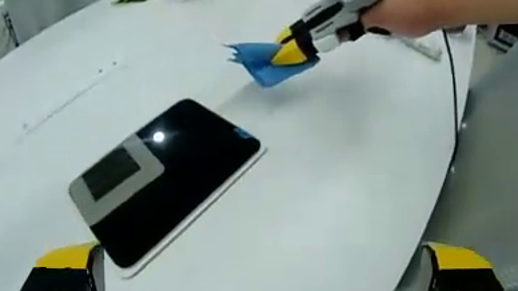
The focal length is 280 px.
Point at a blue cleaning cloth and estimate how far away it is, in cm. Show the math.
Position in the image: (255, 56)
Edges: (273, 43), (273, 86)
Size in the image = 86 - 43 = 43 px
Physical size ≈ 5.8 cm
Depth = focal length · physical size / size in the image = 280 · 5.8 / 43 = 37.8 cm
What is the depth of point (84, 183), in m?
0.321
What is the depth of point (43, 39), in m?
0.720
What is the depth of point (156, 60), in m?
0.525
